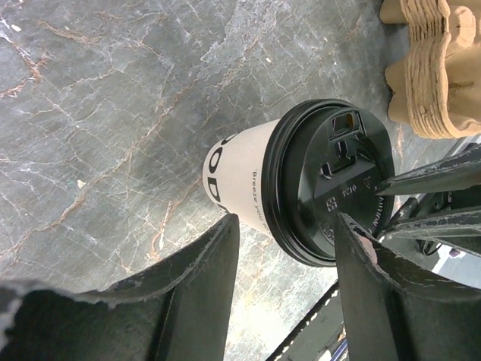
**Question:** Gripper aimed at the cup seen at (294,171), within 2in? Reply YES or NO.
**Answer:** YES

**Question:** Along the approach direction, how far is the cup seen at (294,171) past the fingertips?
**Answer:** about 1.6cm

